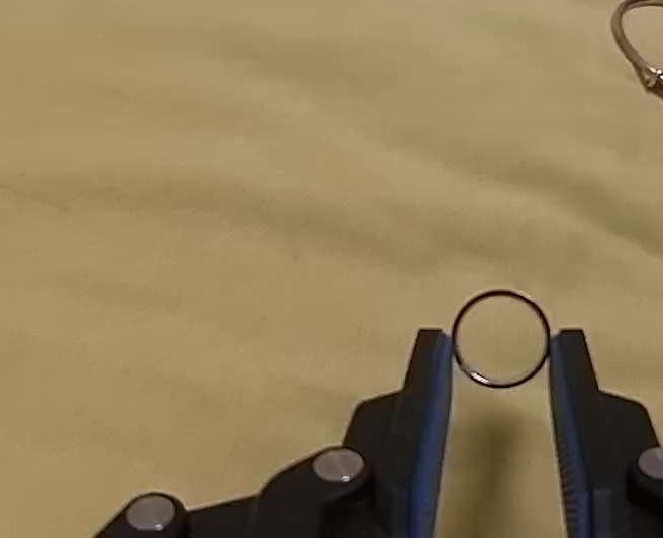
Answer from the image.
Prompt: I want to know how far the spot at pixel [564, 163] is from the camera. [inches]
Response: That's 6.9 in.

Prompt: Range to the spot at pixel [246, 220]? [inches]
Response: Roughly 6.8 in from the viewpoint.

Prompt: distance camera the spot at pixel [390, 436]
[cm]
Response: About 9.3 cm from the camera.

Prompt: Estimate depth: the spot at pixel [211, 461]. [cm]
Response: About 14.9 cm.

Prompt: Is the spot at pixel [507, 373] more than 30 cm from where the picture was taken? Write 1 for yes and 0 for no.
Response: 0

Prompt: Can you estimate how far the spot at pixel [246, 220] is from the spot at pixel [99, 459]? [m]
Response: Approximately 0.077 m.

